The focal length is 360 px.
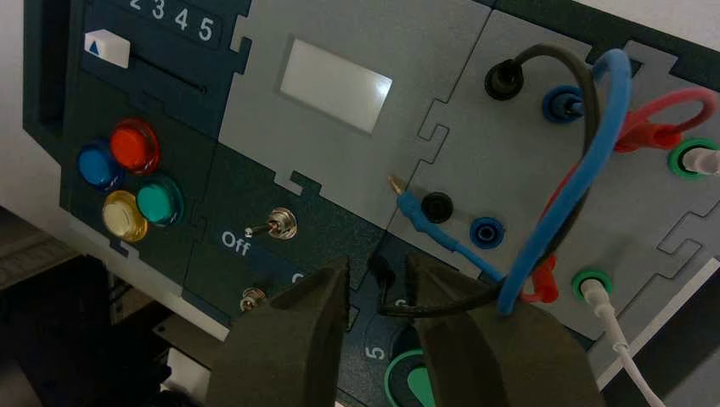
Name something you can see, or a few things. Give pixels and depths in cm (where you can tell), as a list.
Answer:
- blue socket (485, 231): 15.5 cm
- black wire (584, 86)
- empty black socket (437, 207): 15.8 cm

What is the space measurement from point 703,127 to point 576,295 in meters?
0.075

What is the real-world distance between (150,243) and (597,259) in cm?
24.2

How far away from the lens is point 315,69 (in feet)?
0.533

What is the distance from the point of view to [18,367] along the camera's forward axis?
1.072 feet

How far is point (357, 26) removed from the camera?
151 mm

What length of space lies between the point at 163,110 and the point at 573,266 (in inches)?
8.47

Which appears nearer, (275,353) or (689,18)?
(275,353)

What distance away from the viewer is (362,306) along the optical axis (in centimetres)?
18.6

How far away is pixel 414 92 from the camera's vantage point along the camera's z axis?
0.494 ft

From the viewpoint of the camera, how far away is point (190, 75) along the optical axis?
0.185 m

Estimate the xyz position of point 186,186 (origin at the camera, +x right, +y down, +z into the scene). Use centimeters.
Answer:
(-9.8, -0.9, 20.5)

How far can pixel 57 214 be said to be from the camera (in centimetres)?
38.3

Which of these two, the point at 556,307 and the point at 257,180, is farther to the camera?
the point at 257,180

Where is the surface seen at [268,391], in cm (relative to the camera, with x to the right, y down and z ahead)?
(-1.7, 3.6, 6.9)

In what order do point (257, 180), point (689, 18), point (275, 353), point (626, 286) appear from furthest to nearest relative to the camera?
point (257, 180)
point (626, 286)
point (689, 18)
point (275, 353)

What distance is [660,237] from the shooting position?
0.441 ft

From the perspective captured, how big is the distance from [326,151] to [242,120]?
1.88 inches
